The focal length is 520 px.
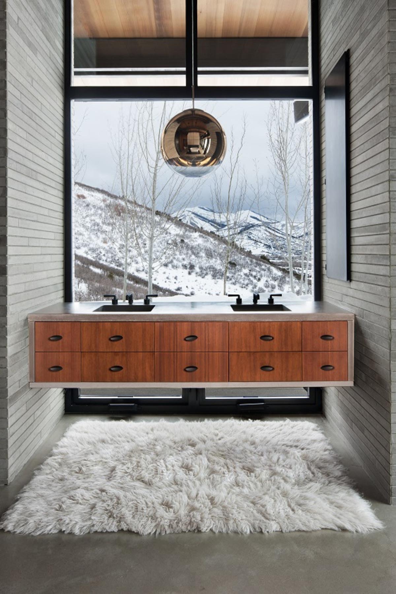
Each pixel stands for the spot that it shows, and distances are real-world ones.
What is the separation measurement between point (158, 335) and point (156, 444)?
751mm

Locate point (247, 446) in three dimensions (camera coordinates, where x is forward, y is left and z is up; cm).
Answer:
(348, -33, -101)

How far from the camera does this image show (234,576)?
218 centimetres

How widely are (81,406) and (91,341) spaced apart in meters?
1.18

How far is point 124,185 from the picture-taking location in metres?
4.41

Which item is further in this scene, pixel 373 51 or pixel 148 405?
pixel 148 405

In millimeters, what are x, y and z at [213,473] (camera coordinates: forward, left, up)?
(3066, -89, -1044)

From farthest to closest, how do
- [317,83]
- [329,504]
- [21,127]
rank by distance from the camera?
[317,83], [21,127], [329,504]

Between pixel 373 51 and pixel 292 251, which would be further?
pixel 292 251

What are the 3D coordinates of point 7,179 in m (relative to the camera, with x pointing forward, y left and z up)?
(3.03, 1.11, 0.69)

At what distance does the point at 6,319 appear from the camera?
3.04m

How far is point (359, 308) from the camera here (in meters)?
3.29

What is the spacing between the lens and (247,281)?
4477mm

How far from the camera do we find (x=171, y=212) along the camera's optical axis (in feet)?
14.5

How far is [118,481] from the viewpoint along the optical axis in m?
2.93

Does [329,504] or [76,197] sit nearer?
[329,504]

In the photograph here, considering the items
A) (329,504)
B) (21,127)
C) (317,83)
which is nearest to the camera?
(329,504)

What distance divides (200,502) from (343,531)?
28.5 inches

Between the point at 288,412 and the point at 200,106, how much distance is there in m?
2.69

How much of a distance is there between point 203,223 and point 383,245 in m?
1.90

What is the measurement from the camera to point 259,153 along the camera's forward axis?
440 cm

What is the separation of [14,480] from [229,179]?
2840 mm

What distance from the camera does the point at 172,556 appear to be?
232 centimetres
